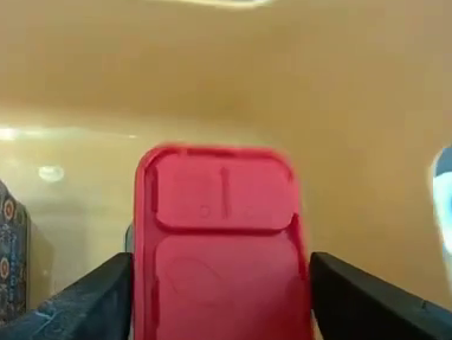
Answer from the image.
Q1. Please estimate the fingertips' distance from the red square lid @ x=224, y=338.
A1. Something like 2.2 centimetres.

